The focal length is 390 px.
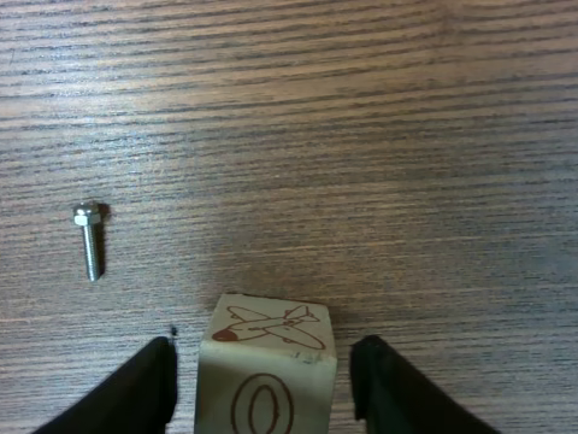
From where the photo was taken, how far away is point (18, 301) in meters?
0.116

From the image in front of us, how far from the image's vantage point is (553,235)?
0.109 meters

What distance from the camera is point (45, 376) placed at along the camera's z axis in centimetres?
12.0

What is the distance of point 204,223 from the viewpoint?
11.1 cm

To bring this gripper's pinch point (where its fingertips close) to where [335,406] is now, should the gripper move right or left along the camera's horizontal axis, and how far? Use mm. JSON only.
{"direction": "right", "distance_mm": 19}

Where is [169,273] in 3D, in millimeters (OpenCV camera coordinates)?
(-35, 16, 113)

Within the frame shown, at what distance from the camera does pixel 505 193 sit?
0.353 feet

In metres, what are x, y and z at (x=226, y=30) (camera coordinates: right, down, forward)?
(-0.016, -0.049, 0.103)

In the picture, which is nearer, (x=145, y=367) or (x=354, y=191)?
(x=145, y=367)

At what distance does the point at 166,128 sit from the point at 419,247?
0.078 m

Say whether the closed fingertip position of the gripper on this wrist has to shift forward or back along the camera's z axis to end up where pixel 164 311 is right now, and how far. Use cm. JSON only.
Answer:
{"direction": "forward", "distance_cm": 2.0}

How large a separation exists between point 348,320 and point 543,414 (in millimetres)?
65

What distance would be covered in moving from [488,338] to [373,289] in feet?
0.119

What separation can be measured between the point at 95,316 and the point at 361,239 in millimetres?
83

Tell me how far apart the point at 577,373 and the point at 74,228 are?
153 millimetres

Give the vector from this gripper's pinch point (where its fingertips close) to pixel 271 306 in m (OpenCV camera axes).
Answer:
(0.001, -0.010, 0.011)

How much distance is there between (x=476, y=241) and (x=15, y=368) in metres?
0.146

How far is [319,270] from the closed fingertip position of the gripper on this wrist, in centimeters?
2.9

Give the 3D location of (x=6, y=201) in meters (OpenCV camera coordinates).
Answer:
(-0.084, -0.004, 0.111)

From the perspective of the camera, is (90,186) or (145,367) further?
(90,186)

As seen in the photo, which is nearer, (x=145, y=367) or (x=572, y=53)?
(x=145, y=367)

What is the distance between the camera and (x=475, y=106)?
0.104 meters

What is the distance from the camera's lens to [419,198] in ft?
0.355

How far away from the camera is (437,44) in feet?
0.335

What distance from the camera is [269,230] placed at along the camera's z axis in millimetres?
111
